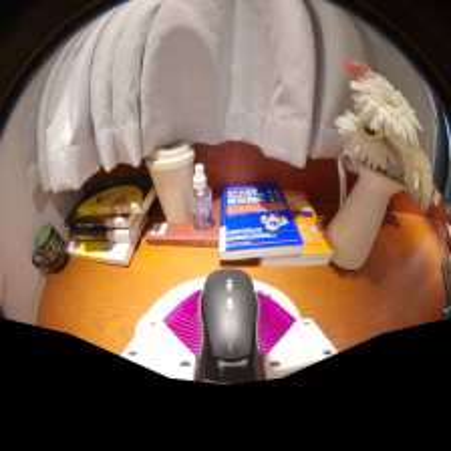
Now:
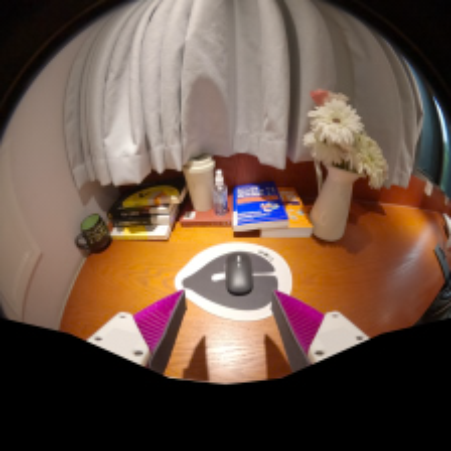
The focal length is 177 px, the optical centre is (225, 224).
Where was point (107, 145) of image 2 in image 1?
[48, 137]
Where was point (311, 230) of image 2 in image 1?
[330, 256]
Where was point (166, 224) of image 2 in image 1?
[125, 242]
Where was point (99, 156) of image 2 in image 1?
[40, 152]
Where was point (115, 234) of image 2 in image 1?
[71, 251]
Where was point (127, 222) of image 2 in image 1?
[83, 236]
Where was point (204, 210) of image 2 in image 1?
[179, 222]
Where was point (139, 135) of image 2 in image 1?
[77, 116]
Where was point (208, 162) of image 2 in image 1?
[182, 152]
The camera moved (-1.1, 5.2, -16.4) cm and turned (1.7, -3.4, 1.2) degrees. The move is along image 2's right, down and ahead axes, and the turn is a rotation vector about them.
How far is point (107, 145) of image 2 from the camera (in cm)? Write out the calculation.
Match in image 1: (48, 137)
Lens distortion: too large to triangulate
Depth ≈ 31.3 cm
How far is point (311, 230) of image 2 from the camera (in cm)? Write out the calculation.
Match in image 1: (330, 256)
Lens distortion: too large to triangulate
Depth ≈ 45.3 cm
